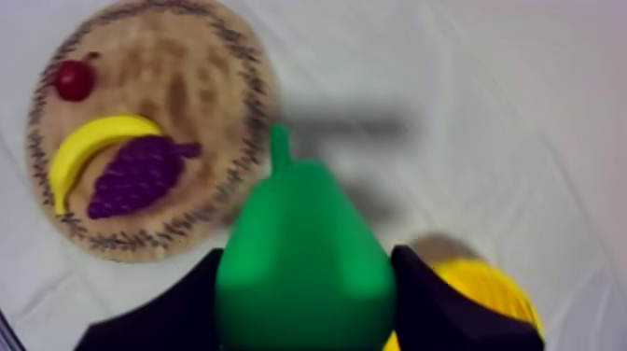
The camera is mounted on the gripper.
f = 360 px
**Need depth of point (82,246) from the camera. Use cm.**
32.2 cm.

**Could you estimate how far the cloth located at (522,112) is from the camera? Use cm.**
39.7 cm.

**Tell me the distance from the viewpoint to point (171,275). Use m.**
0.339 m.

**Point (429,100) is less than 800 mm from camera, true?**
Yes.

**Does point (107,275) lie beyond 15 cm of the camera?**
Yes.

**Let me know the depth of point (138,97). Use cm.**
35.1 cm.

